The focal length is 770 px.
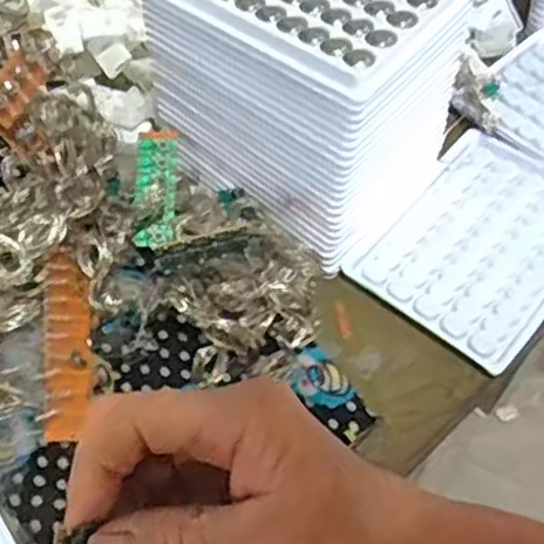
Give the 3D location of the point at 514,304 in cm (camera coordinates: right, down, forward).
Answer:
(12.2, 1.6, 39.7)

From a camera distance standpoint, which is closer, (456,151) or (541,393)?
(456,151)

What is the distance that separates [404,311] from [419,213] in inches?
2.48

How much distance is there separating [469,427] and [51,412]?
0.829 m

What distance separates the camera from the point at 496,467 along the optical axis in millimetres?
1074

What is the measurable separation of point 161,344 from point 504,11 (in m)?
0.318

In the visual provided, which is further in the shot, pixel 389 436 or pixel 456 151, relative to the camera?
pixel 456 151

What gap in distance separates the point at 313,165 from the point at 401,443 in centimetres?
13.5

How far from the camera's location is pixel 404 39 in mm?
329

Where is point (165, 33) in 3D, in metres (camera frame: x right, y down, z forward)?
(-0.052, -0.117, 0.373)

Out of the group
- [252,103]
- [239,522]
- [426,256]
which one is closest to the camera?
[239,522]

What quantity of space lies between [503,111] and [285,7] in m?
0.187

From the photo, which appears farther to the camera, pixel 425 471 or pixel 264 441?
pixel 425 471

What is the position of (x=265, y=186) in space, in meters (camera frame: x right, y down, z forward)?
(-0.003, -0.044, 0.393)

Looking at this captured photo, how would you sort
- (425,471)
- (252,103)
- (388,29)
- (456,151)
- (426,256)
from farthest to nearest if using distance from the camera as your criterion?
(425,471), (456,151), (426,256), (252,103), (388,29)

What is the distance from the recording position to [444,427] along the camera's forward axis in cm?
37.4

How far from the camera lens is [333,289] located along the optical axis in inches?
16.07

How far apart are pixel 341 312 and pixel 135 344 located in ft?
0.346

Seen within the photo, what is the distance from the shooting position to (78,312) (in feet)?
1.242

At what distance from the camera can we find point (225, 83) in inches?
14.42

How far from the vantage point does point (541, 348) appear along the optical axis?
44.87 inches

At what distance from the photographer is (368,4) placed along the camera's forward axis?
0.339 m

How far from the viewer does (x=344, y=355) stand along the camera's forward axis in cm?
38.1
